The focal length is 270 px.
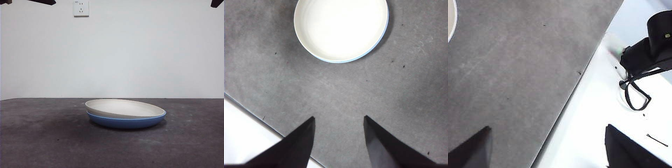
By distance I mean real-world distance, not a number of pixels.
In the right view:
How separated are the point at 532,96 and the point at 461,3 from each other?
0.175m

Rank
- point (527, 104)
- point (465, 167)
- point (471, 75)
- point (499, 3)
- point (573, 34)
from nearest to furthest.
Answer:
point (465, 167)
point (471, 75)
point (527, 104)
point (499, 3)
point (573, 34)

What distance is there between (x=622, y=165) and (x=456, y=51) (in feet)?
1.034

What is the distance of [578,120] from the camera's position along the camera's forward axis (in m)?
0.434

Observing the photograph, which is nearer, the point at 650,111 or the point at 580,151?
the point at 580,151

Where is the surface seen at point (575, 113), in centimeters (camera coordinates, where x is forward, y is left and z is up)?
(43.6, -2.5, -4.7)

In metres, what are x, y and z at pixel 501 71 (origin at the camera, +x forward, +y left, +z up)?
(0.387, 0.086, 0.018)

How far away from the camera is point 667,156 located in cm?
52.2

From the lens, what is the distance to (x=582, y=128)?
0.434 metres

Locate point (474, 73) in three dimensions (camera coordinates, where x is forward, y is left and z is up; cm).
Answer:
(36.3, 11.7, 1.4)

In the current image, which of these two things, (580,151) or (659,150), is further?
(659,150)

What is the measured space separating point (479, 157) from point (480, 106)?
0.260 m

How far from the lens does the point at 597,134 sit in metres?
0.446

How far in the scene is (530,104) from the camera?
39.5 cm

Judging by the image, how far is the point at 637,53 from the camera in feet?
1.635

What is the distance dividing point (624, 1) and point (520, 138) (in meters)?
0.438

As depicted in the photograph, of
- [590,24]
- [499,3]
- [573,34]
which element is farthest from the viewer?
[590,24]

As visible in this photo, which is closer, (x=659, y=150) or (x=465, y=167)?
(x=465, y=167)

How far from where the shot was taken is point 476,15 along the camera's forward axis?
39.6 centimetres

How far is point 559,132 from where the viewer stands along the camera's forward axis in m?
0.407

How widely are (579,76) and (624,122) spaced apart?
11.6cm

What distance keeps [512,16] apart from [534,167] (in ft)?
0.778

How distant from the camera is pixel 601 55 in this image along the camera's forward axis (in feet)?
1.712
